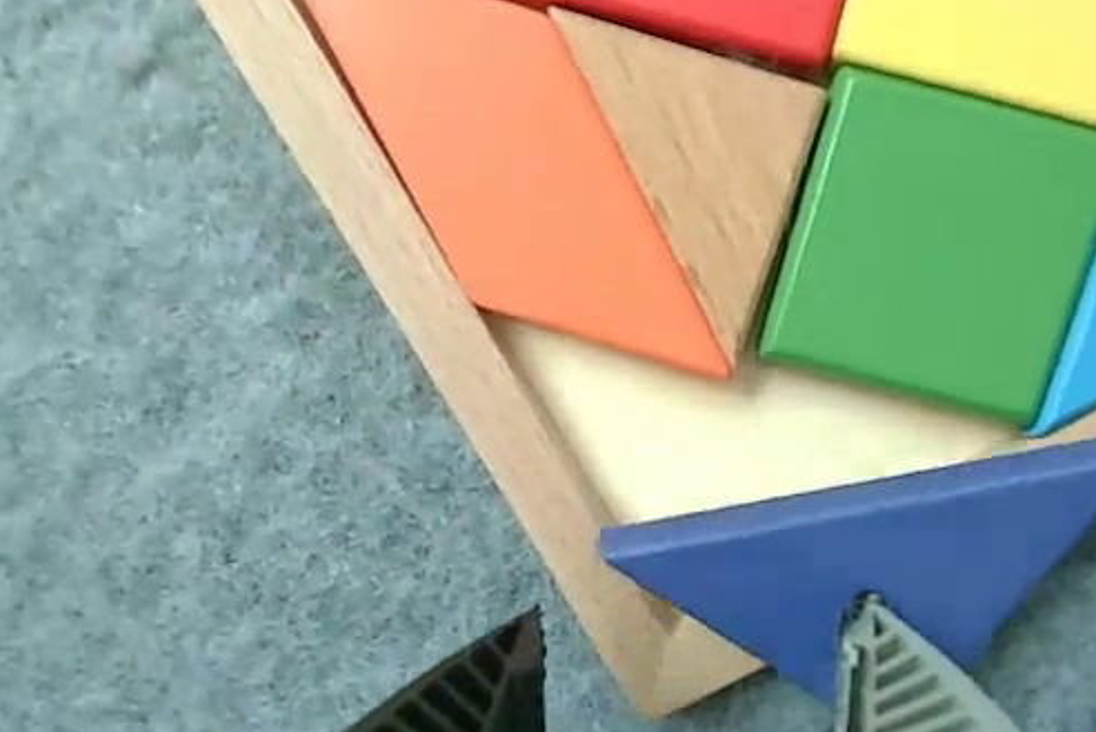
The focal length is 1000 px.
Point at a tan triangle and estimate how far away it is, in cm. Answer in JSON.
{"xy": [712, 127], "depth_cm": 11.7}
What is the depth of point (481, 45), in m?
0.117
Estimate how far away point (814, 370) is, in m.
0.122
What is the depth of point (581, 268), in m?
0.120
